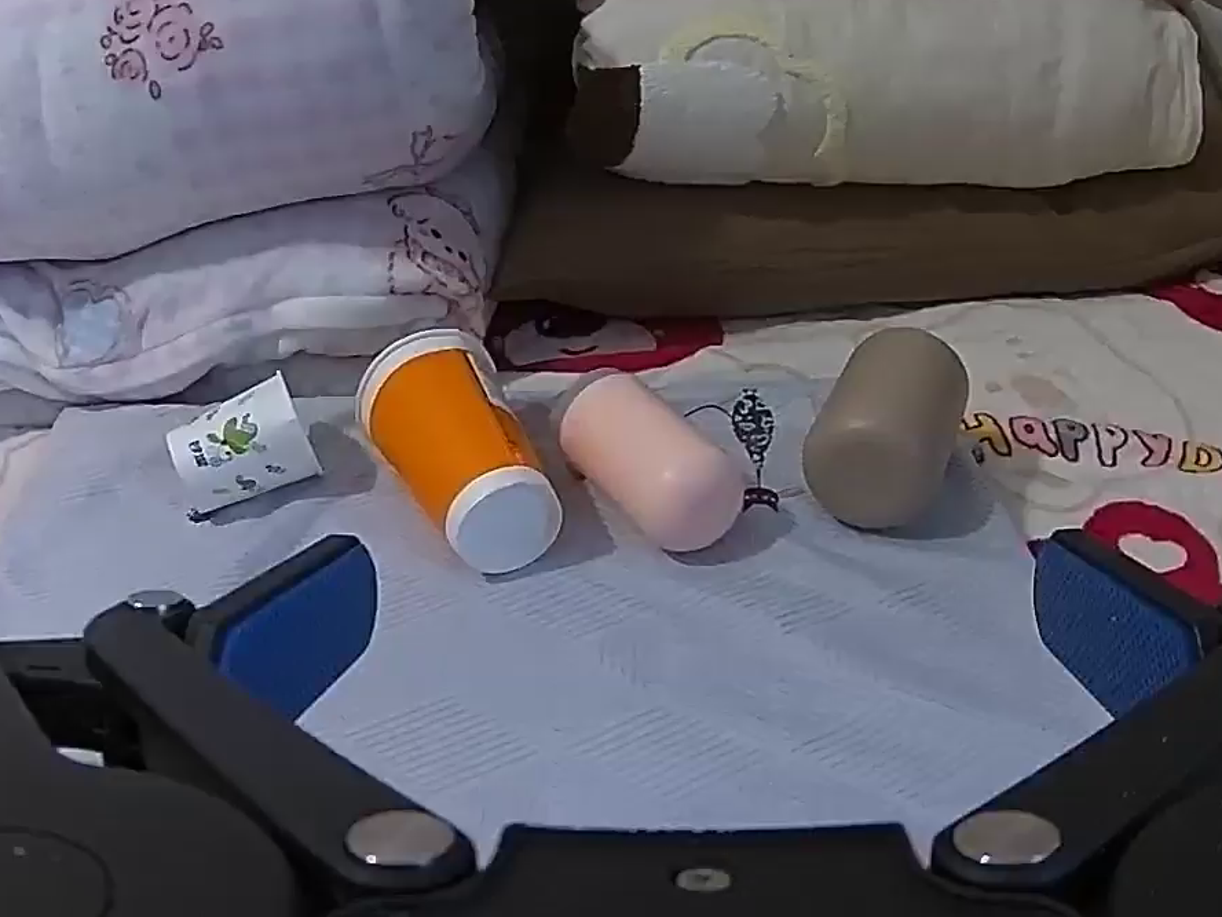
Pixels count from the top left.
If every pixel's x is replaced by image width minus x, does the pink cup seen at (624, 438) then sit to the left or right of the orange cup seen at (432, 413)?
Left.
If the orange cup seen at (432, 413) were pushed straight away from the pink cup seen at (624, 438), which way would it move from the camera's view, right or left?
Left.
